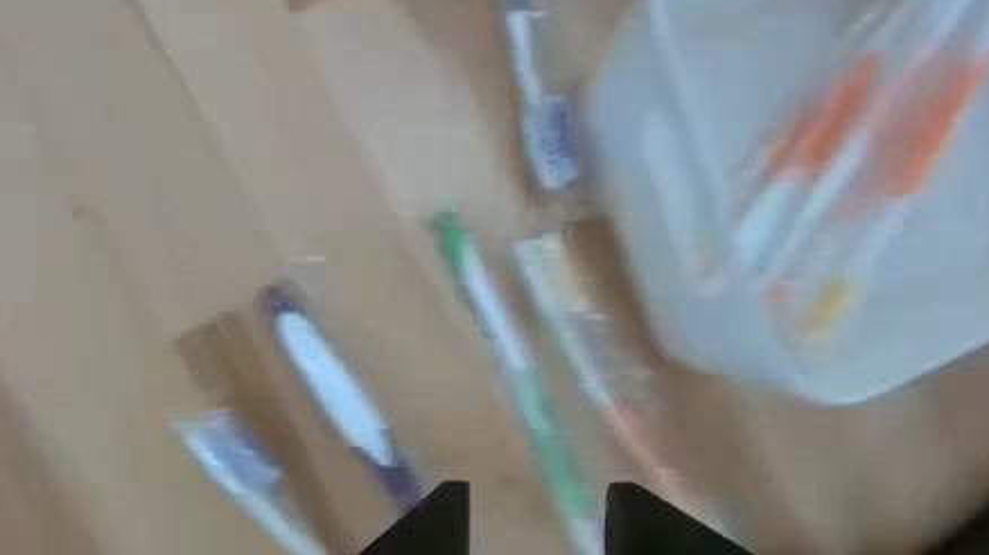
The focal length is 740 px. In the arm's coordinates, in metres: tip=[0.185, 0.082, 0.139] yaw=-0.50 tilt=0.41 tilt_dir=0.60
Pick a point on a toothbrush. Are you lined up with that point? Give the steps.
Toothbrush: pixel (457, 244)
Where the gripper would land: (417, 437)
Offset right in the picture ~ 0.014 m
Offset up in the picture ~ 0.069 m
Picture right, in the arm's axes = (cos(yaw), sin(yaw)) = (cos(-0.50), sin(-0.50)) = (0.878, -0.479)
Picture up, in the arm's axes = (-sin(yaw), cos(yaw)) = (0.479, 0.878)
Move = offset right * picture right + offset up * picture up = 0.014 * (0.878, -0.479) + 0.069 * (0.479, 0.878) = (0.045, 0.054) m
Goal = tip + move = (0.185, 0.082) + (0.045, 0.054) = (0.230, 0.136) m
Distance to move = sqrt(0.045**2 + 0.054**2) = 0.070 m
Lined up (within 0.02 m)? 0.070 >= 0.02, so no
